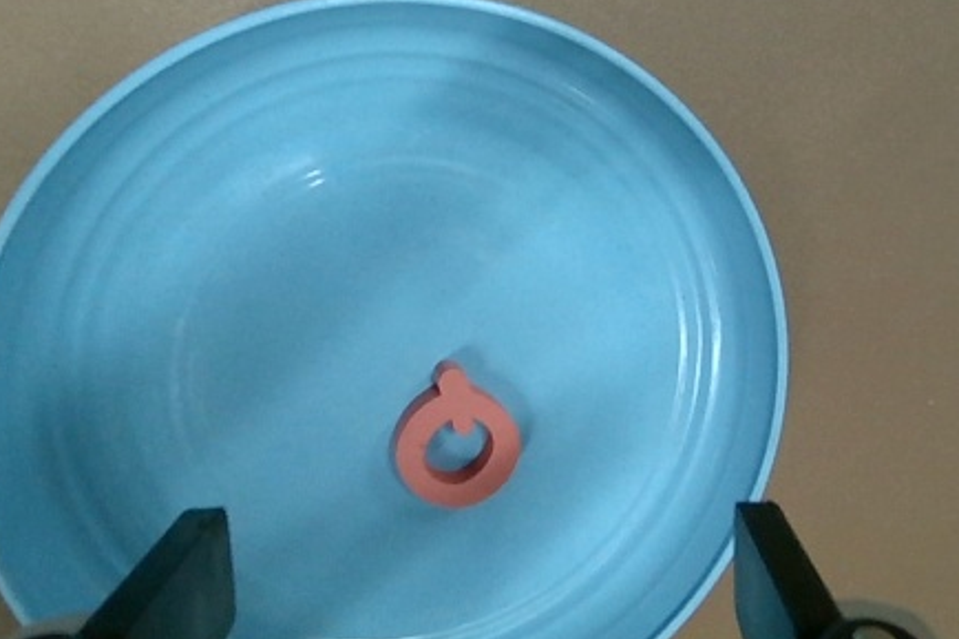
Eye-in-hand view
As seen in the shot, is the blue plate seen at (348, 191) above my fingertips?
yes

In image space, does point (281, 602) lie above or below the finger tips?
below

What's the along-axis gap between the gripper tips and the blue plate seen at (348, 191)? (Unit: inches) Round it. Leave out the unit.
2

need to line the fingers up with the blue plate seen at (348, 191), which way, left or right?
left

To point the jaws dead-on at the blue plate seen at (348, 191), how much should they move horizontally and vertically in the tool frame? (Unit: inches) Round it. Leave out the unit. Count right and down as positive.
[-1, -2]

